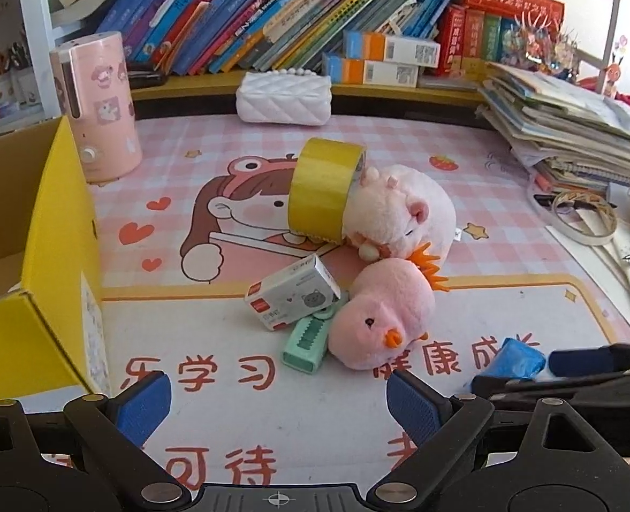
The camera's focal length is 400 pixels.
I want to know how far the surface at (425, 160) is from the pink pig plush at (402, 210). about 26.0 cm
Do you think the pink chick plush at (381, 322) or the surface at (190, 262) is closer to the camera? the pink chick plush at (381, 322)
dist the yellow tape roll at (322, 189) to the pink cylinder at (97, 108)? about 25.8 cm
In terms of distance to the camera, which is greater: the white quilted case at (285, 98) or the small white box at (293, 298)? the white quilted case
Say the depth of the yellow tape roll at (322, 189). about 28.2 cm
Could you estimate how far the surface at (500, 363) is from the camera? about 22.8 cm
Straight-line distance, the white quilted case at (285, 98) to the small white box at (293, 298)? about 33.0 cm
